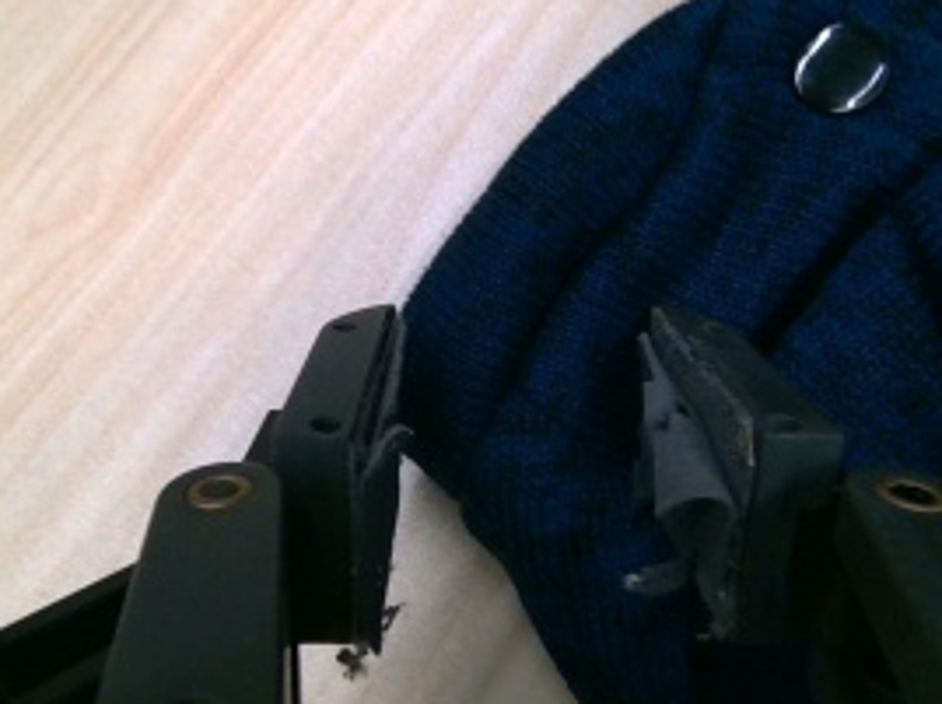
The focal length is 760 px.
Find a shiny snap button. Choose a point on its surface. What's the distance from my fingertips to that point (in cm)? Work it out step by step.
Where the fingertips would meet: pixel (523, 383), depth ≈ 11.4 cm
Shiny snap button: pixel (842, 64), depth ≈ 10.7 cm
Forward = object depth − fingertip depth = 10.7 − 11.4 = -0.7 cm
Right of the fingertips ≈ 4.5 cm
Down from the fingertips ≈ -4.5 cm
Distance = √(forward² + right² + down²) = √((-0.7)² + 4.5² + (-4.5)²) = 6.4 cm
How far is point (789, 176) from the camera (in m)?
0.104
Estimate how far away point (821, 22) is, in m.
0.111
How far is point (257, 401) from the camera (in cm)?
13.1
